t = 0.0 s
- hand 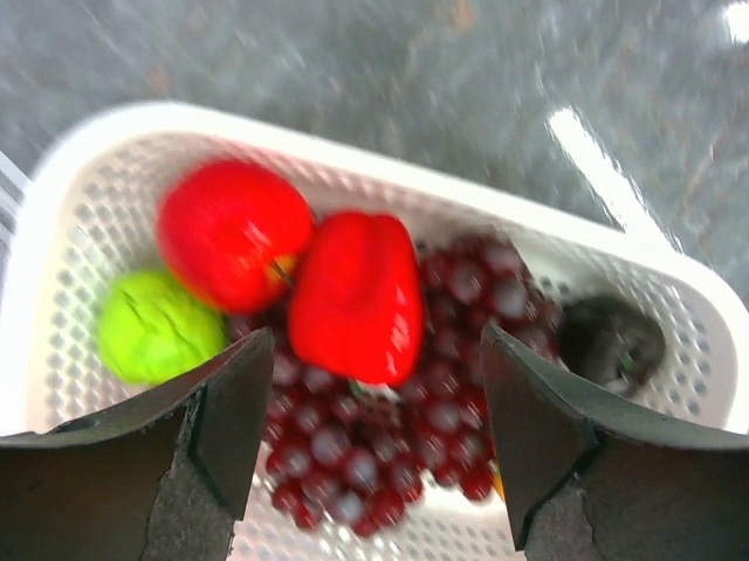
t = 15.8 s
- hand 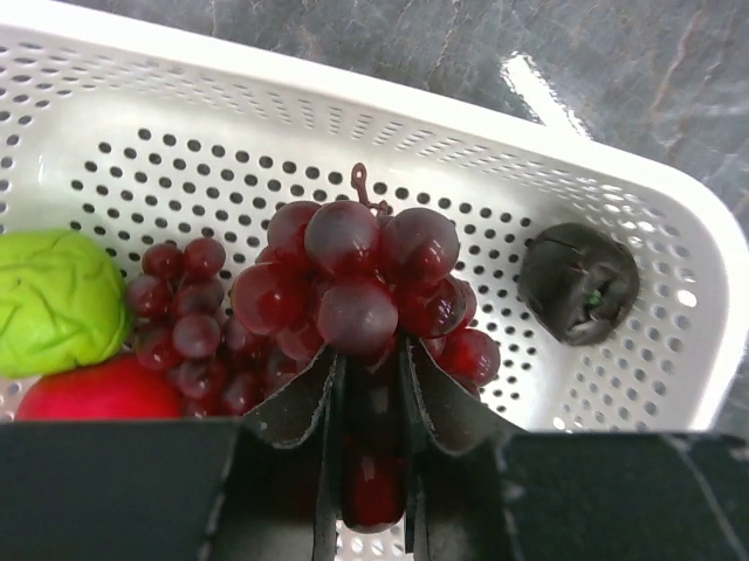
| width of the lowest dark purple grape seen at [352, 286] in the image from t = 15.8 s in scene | 2.1 centimeters |
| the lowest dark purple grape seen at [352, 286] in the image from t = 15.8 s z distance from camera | 12.3 centimeters |
